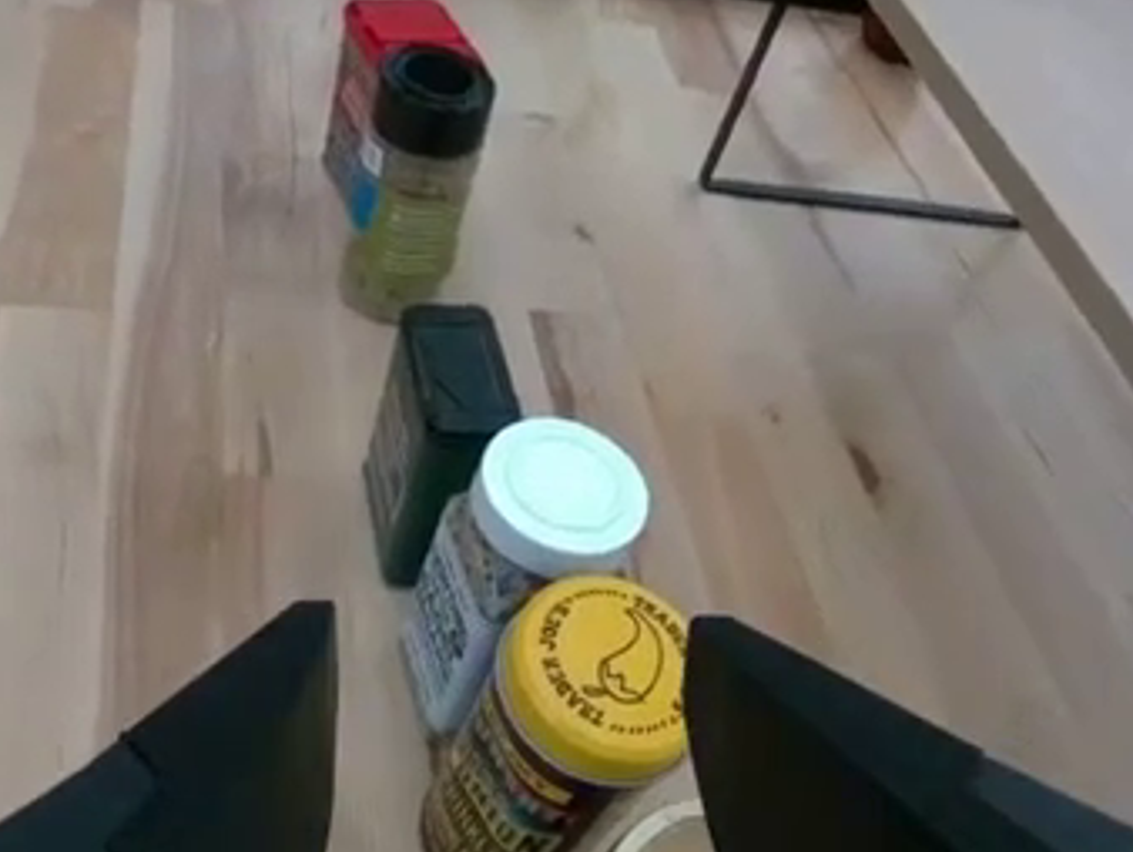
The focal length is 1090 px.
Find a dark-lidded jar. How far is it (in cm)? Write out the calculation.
Pixel: (417, 176)
Edges: (380, 315), (445, 48)
Size in the image = √((445 − 380)² + (315 − 48)²) = 275 px
Real size ≈ 10.9 cm
Depth = focal length × real size / size in the image = 1090 × 10.9 / 275 = 43.2 cm
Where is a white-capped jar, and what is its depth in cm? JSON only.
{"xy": [551, 514], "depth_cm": 27.4}
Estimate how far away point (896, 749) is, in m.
0.075
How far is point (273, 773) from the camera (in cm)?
7.4
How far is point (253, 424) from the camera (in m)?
0.417
